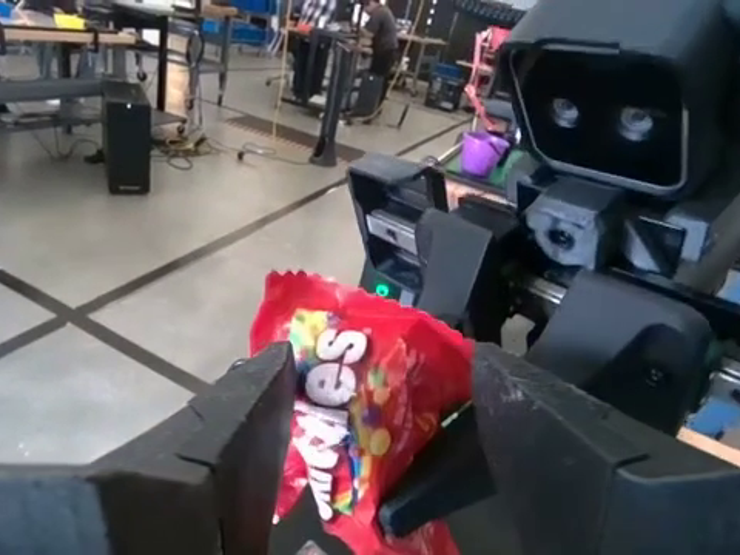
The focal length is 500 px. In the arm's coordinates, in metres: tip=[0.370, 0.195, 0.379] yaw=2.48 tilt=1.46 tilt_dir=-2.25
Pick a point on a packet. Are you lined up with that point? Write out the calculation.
Packet: at (355, 384)
Where the gripper would land, going straight down: (388, 368)
Offset right in the image ≈ -0.007 m
Offset up in the image ≈ -0.004 m
Image right, in the arm's axes = (cos(yaw), sin(yaw)) = (cos(2.48), sin(2.48)) = (-0.789, 0.614)
Image up, in the arm's axes = (-sin(yaw), cos(yaw)) = (-0.614, -0.789)
Move = offset right * image right + offset up * image up = -0.007 * (-0.789, 0.614) + (-0.004) * (-0.614, -0.789) = (0.008, -0.001) m
New position = tip + move = (0.370, 0.195) + (0.008, -0.001) = (0.378, 0.194) m
Length of the move = sqrt(0.008^2 + (-0.001)^2) = 0.008 m
Lined up (within 0.02 m)? 0.008 < 0.02, so yes
